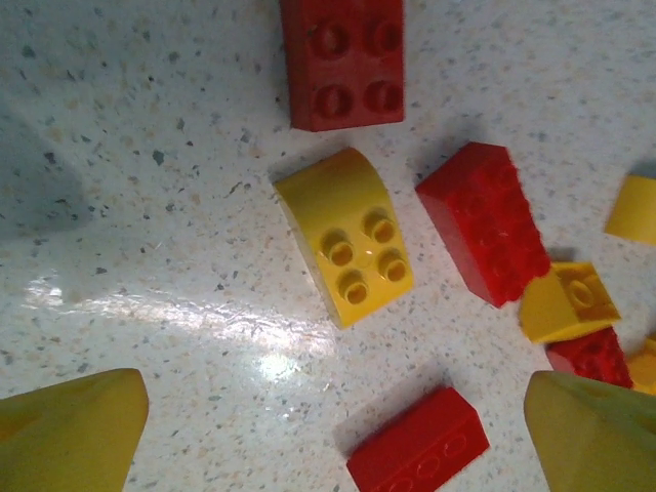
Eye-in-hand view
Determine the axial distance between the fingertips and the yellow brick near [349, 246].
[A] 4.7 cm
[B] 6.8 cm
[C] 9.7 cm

[A]

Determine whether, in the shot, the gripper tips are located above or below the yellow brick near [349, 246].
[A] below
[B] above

[A]

